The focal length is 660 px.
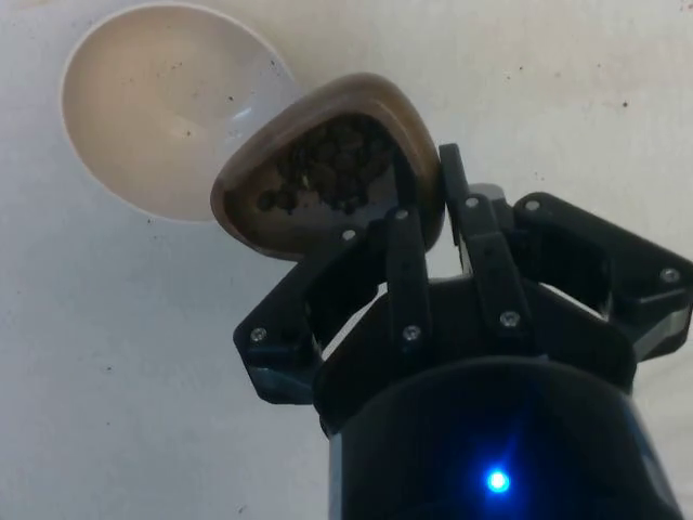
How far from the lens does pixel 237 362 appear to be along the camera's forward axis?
51.3cm

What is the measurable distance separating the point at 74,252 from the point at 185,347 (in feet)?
0.359

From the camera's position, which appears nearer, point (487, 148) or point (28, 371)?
point (487, 148)

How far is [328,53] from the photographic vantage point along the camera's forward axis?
1.188ft

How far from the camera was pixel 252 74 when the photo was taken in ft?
1.190

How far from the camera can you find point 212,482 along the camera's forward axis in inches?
24.23

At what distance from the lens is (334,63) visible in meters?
0.366

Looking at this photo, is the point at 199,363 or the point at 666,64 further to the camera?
the point at 199,363

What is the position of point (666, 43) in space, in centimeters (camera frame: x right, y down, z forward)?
(17.5, -12.6, 36.7)

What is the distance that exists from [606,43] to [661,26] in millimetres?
29

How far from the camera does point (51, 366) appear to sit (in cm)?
50.8

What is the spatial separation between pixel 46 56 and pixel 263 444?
36.0cm

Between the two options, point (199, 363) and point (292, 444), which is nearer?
point (199, 363)

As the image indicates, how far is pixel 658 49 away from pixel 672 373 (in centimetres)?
28.4

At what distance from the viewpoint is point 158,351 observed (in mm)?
502

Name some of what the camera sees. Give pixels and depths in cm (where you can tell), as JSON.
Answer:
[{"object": "cup", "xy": [326, 179]}, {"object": "bowl", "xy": [164, 103], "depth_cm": 37.2}]

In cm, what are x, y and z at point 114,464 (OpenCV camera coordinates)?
(-20.8, 17.1, 58.9)

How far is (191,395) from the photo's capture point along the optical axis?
536 mm
